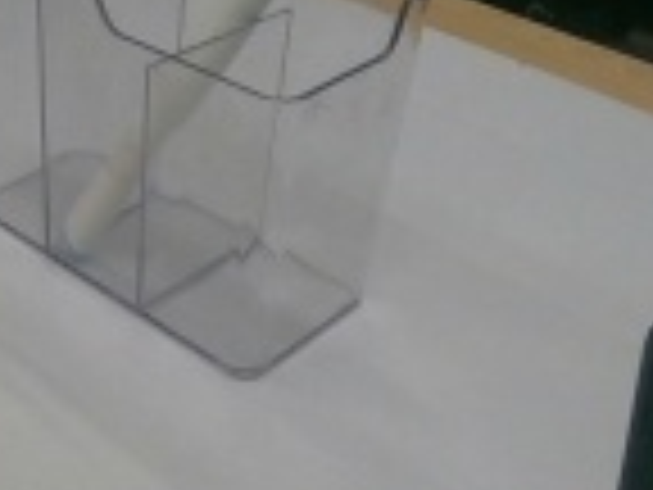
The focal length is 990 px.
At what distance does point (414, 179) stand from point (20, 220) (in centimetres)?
15.0

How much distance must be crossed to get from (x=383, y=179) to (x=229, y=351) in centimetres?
6.3

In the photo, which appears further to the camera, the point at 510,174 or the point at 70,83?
the point at 510,174

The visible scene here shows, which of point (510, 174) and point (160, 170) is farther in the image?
point (510, 174)

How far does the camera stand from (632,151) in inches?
16.53

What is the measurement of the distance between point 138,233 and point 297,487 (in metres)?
0.08

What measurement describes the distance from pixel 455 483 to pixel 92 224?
0.402 feet

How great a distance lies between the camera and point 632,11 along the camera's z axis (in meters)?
2.02

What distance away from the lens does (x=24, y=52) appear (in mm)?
271

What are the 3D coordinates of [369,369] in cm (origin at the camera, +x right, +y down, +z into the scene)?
(1.1, 3.6, 28.9)

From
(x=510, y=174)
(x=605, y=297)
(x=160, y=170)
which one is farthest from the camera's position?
(x=510, y=174)

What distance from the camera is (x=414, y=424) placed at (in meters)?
0.27

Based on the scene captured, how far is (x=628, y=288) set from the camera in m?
0.34

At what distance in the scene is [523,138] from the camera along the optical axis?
41.8 cm

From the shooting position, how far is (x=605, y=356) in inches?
12.27

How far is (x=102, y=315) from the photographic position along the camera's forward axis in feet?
0.95

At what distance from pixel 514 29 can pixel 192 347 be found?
344mm

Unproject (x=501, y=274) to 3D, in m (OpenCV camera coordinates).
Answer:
(0.054, 0.010, 0.339)

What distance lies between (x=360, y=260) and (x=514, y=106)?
171mm

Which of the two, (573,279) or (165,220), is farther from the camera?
(573,279)

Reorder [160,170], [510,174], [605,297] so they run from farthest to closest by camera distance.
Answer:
[510,174] → [605,297] → [160,170]

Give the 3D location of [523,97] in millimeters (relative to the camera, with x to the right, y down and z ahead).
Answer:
(79, -61, 448)

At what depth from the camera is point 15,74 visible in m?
0.28
